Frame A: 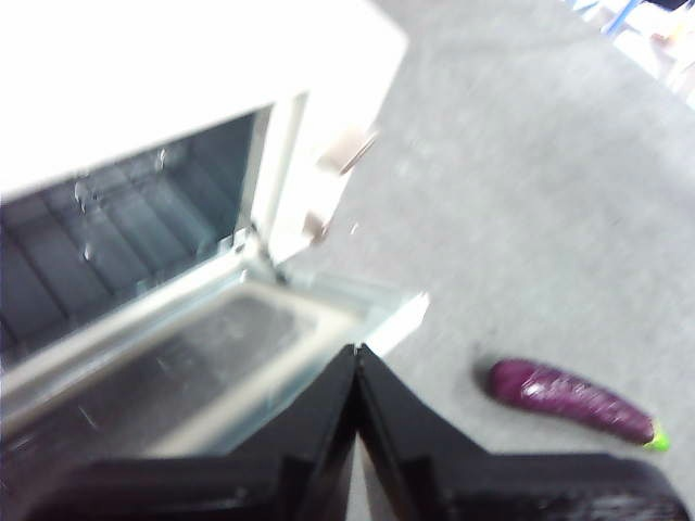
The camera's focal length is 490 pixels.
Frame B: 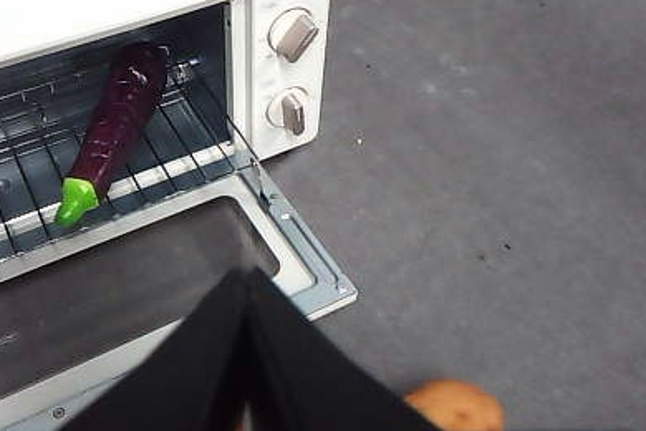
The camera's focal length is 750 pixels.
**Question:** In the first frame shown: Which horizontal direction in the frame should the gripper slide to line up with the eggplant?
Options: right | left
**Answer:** right

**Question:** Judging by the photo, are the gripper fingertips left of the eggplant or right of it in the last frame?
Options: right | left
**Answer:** right

